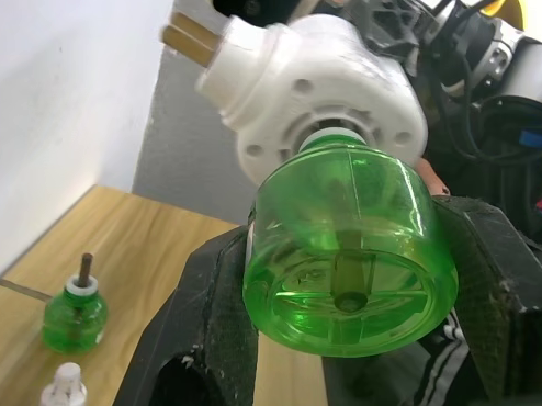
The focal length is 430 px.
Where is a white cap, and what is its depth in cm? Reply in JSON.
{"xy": [61, 397], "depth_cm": 27.7}
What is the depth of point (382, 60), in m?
0.148
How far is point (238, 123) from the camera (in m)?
0.140
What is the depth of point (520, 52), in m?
0.293
